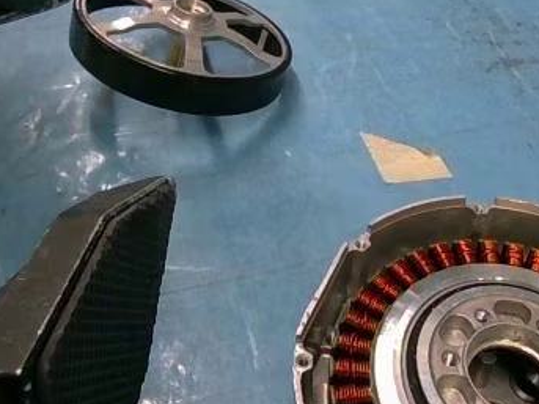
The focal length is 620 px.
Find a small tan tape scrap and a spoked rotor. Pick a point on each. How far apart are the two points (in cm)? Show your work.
Small tan tape scrap: pixel (403, 157), depth ≈ 22.6 cm
Spoked rotor: pixel (183, 43), depth ≈ 22.7 cm
Gap across the image ≈ 9.1 cm
Depth gap = 22.7 - 22.6 = 0.1 cm
Distance = √(gap across the image² + depth gap²) = √(9.1² + 0.1²) = 9.1 cm
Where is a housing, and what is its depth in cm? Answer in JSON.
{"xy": [494, 371], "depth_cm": 14.1}
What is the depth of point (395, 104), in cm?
25.2
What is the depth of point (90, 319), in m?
0.069
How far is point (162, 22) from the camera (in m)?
0.232
